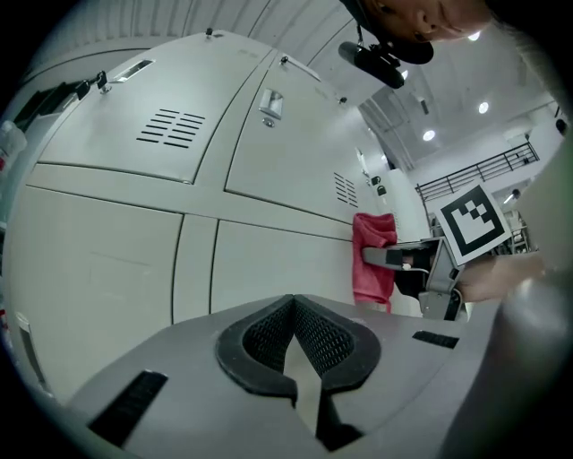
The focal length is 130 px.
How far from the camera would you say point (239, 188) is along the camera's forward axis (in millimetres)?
134

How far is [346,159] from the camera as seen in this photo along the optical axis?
28.8 cm

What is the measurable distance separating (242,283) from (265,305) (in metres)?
0.04

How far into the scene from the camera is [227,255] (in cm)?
11.4

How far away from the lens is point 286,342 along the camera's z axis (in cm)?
8.7

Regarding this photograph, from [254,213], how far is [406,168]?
564.9cm

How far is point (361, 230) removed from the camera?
0.18 meters

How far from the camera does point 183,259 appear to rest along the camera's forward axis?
93mm

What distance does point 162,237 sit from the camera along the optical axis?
8.7 cm

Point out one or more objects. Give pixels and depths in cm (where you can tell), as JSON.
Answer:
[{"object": "cloth", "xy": [372, 285], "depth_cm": 18.9}, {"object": "door", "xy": [117, 243]}]

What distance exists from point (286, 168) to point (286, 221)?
0.256 ft

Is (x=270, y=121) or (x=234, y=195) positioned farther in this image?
(x=270, y=121)

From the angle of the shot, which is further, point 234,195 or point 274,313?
point 234,195

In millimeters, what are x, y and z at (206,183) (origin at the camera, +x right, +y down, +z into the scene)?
(-80, -45, 117)

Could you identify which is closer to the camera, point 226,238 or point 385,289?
point 226,238

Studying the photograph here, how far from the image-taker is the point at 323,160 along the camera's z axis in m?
0.23

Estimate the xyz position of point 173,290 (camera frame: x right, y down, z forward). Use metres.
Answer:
(-0.092, 0.049, 0.083)

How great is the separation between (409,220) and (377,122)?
4.21 m
